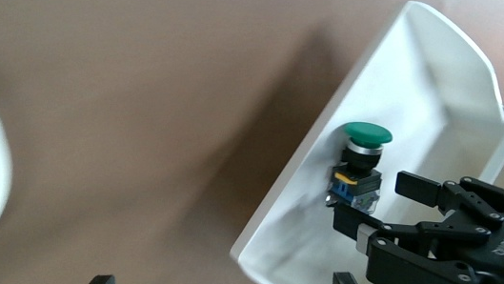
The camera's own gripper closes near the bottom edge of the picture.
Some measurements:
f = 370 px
TCP to the green-capped button along tool axis (centimetres): 12.6
end effector lateral offset to the green-capped button (centimetres; use signs: + is right): 10.4
